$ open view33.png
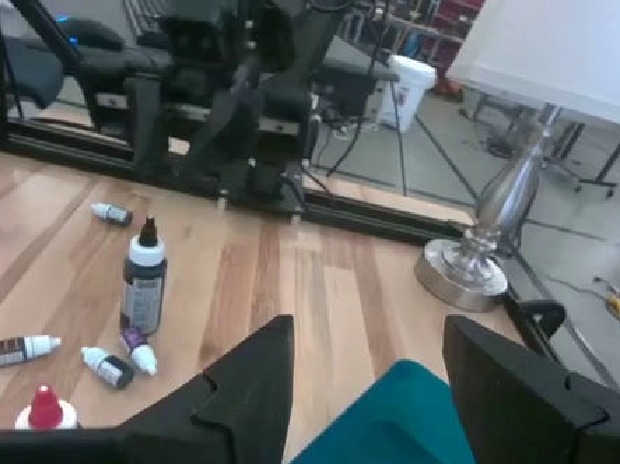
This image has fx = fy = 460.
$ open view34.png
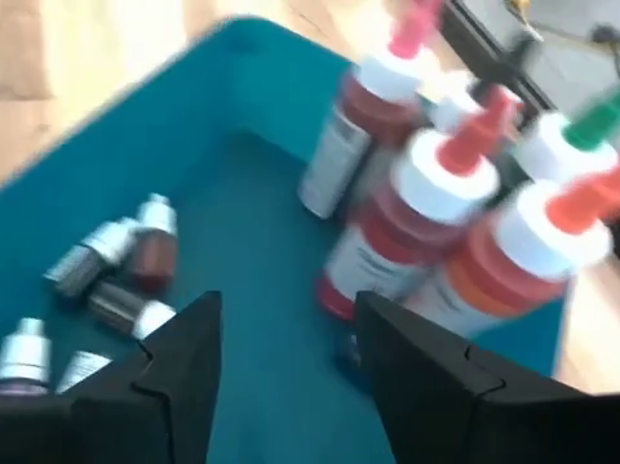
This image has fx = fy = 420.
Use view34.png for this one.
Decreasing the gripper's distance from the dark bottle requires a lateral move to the left.
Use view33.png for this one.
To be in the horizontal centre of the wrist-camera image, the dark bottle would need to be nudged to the right.
